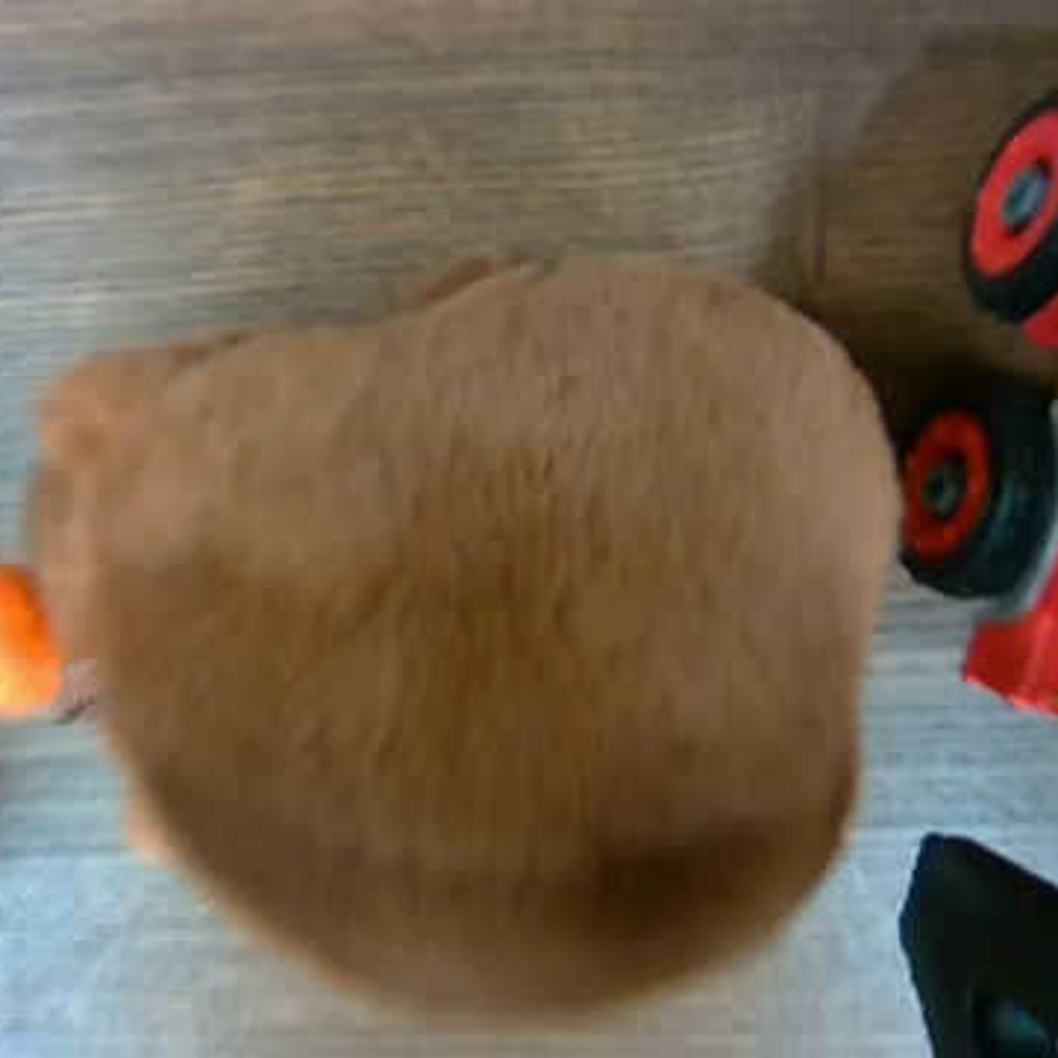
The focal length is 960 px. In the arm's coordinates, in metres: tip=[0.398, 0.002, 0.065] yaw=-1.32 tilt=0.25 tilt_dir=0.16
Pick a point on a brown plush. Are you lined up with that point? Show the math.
Brown plush: at (465, 545)
Where the gripper would land: (439, 875)
Offset right in the image ≈ 0.002 m
Offset up in the image ≈ 0.033 m
Image right, in the arm's axes = (cos(yaw), sin(yaw)) = (cos(-1.32), sin(-1.32)) = (0.248, -0.969)
Image up, in the arm's axes = (-sin(yaw), cos(yaw)) = (0.969, 0.248)
Move = offset right * image right + offset up * image up = 0.002 * (0.248, -0.969) + 0.033 * (0.969, 0.248) = (0.032, 0.006) m
Goal = tip + move = (0.398, 0.002) + (0.032, 0.006) = (0.430, 0.008) m
Length of the move = sqrt(0.032^2 + 0.006^2) = 0.033 m
Lined up (within 0.02 m)? 0.033 >= 0.02, so no
